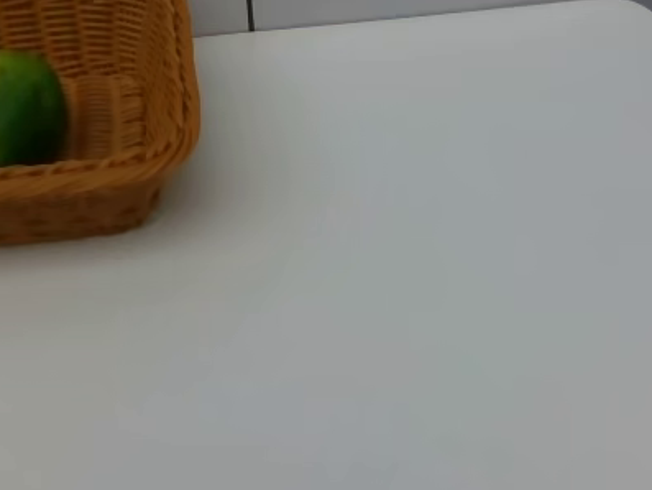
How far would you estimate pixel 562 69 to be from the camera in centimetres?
62.3

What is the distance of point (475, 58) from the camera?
635 millimetres

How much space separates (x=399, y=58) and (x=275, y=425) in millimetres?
294

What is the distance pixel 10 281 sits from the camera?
49.5 centimetres

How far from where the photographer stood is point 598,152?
563mm

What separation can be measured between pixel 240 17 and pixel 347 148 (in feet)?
0.466

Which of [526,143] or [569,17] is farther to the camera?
[569,17]

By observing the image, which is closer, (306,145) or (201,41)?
(306,145)

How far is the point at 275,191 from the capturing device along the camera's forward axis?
54.4 centimetres

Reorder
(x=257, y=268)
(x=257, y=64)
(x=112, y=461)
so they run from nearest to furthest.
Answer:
1. (x=112, y=461)
2. (x=257, y=268)
3. (x=257, y=64)

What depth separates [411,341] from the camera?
464mm

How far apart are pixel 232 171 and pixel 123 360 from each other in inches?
5.65

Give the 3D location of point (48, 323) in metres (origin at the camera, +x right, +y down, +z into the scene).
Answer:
(-0.134, 0.038, 0.475)

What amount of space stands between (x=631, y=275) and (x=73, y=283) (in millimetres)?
277

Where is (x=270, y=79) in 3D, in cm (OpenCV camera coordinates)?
(-3.5, -10.2, 62.1)

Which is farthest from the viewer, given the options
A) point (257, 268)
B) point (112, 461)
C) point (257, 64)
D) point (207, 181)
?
point (257, 64)

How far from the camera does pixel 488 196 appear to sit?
0.538 meters

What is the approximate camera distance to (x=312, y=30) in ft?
2.172

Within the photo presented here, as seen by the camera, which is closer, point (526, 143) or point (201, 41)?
point (526, 143)

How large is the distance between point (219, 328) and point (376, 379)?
81 millimetres

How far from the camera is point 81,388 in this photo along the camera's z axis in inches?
17.52

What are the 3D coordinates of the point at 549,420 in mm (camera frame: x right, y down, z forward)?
(97, 76, 430)

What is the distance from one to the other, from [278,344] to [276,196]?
10.7cm
